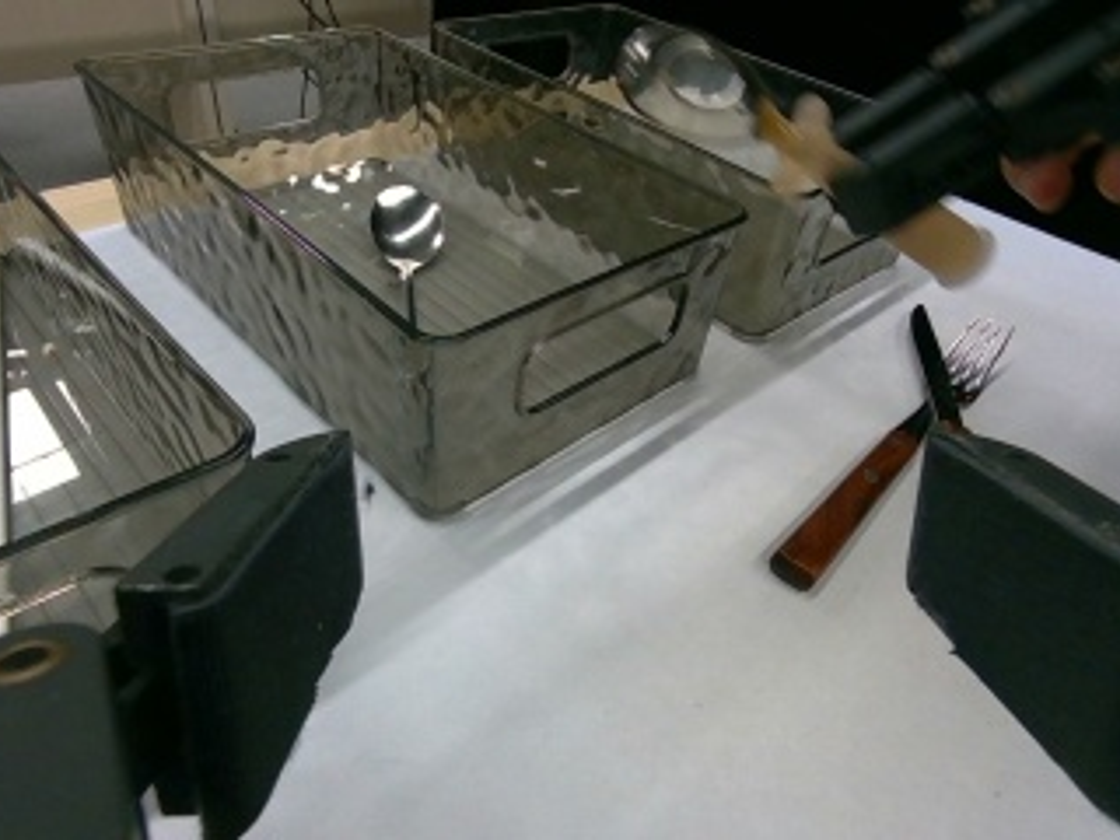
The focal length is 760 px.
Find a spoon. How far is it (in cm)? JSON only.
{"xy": [404, 211], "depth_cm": 36.3}
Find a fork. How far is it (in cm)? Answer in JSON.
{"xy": [803, 561], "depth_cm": 25.1}
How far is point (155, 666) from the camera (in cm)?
6.3
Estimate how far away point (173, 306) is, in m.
0.330
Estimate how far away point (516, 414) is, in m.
0.252
